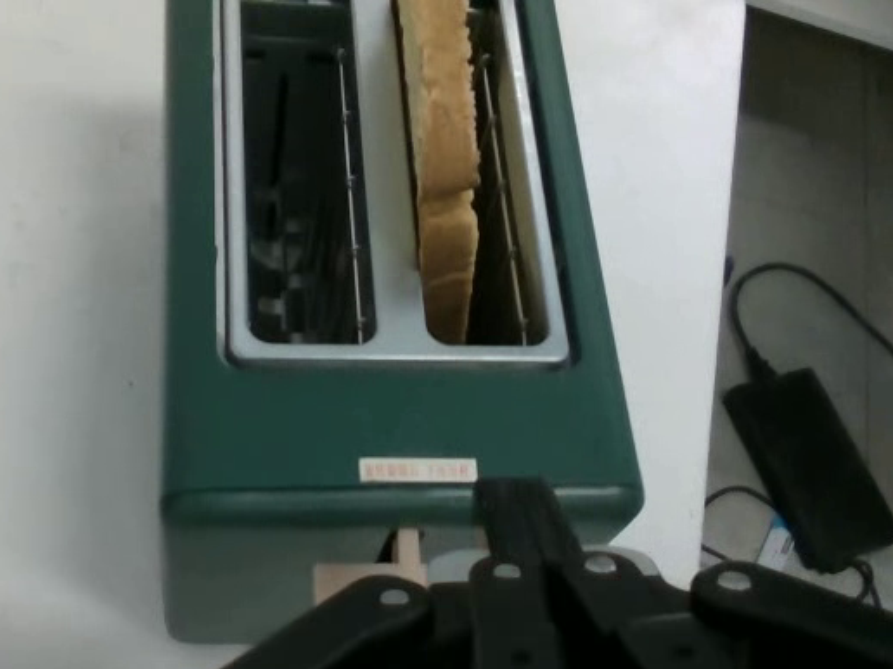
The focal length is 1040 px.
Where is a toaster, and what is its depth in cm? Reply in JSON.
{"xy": [327, 427], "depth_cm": 26.4}
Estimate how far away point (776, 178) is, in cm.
126.1
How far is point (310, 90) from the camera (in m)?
0.37
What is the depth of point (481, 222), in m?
0.34
